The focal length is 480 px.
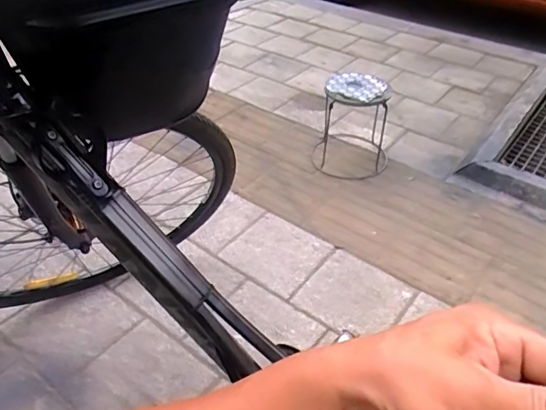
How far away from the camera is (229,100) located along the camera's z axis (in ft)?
6.856

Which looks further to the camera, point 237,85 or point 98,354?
point 237,85

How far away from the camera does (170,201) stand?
3.561 feet

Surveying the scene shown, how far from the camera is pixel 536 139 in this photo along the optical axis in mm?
1957

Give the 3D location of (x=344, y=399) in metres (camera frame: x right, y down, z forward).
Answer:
(0.040, 0.109, 0.270)

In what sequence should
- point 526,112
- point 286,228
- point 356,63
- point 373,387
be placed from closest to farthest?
point 373,387
point 286,228
point 526,112
point 356,63

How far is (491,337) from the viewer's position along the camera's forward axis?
0.264 metres

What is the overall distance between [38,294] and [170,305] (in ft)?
2.275

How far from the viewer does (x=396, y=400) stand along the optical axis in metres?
0.252

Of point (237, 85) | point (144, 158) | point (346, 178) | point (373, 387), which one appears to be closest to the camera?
point (373, 387)

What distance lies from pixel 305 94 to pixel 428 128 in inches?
21.42

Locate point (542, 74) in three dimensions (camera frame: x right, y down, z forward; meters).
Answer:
(1.250, -0.606, 2.214)

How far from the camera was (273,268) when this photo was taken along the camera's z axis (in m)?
1.318

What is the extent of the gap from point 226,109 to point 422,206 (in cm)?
94.6

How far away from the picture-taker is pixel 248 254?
135.8cm

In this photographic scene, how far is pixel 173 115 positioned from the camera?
1.885 feet

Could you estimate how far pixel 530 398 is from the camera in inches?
9.26

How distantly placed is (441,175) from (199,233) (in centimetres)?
86.6

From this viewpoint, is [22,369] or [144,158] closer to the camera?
[144,158]

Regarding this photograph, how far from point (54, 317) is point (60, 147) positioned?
0.819 meters

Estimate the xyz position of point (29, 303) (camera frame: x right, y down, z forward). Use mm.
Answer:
(-578, 234, 1139)

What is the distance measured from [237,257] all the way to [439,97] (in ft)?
4.529

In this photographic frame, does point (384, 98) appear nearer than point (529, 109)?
Yes
